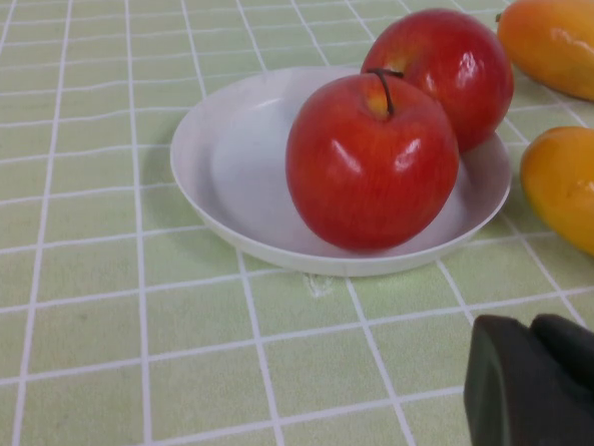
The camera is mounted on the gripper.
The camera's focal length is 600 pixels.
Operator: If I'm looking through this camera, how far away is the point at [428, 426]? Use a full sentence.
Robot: Measured from the camera, the point at [428, 426] is 9.2 inches away.
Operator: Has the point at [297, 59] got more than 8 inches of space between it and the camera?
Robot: yep
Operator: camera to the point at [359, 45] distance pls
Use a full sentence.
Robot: The distance between the lens and the point at [359, 45] is 18.7 inches.
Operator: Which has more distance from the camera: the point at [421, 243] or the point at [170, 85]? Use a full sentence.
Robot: Measured from the camera, the farther of the point at [170, 85] and the point at [421, 243] is the point at [170, 85].
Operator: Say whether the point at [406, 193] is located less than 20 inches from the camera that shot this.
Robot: yep
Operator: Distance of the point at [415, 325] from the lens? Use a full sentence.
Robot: Looking through the camera, the point at [415, 325] is about 10.7 inches away.
